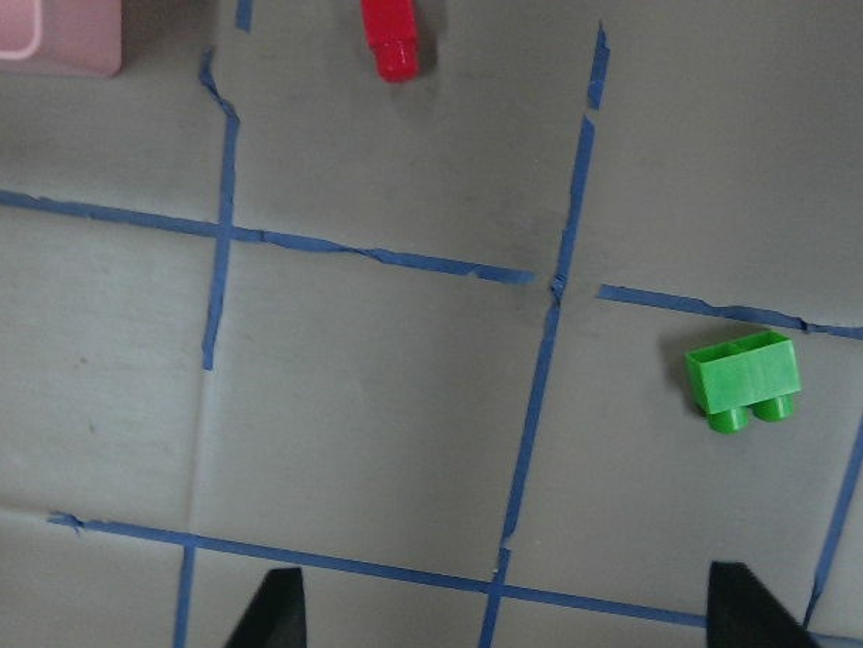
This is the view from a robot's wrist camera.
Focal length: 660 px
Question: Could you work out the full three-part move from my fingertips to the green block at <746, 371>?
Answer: Expressed in the hand's own frame, the displacement to the green block at <746, 371> is 0.182 meters to the right, 0.013 meters up and 0.280 meters forward.

